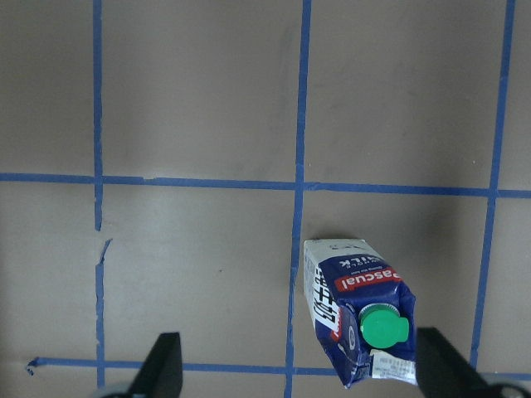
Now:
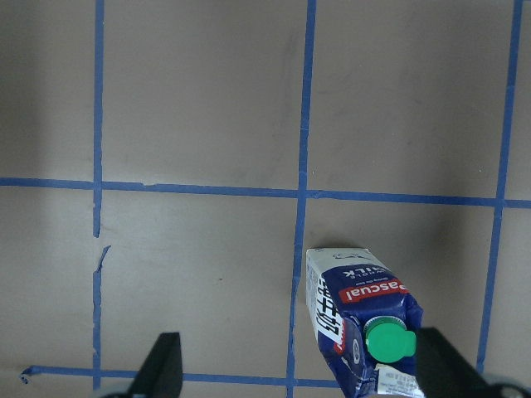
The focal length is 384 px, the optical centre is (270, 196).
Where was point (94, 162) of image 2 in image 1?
[94, 157]
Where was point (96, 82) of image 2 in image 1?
[95, 78]
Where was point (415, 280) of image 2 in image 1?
[410, 270]
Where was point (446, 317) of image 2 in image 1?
[441, 306]
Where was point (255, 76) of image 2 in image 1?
[251, 71]
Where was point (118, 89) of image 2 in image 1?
[116, 85]
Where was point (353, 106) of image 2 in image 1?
[349, 99]
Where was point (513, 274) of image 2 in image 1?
[506, 262]
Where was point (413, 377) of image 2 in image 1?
[406, 362]
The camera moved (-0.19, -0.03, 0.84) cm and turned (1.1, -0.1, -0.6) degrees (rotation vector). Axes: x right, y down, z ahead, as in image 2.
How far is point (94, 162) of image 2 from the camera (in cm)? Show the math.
In image 1: (94, 157)
Lens distortion: small
Corrected for the turn = (94, 157) rotated by (-1.1, 0.1, 0.6) degrees = (96, 163)
Parallax in x = 96 - 94 = 2 px, too small to triangulate
Depth ≈ 45.6 cm
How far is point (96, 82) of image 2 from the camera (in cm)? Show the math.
In image 1: (95, 78)
Lens distortion: small
Corrected for the turn = (95, 78) rotated by (-1.1, 0.1, 0.6) degrees = (98, 84)
Parallax in x = 98 - 96 = 2 px, too small to triangulate
Depth ≈ 44.6 cm
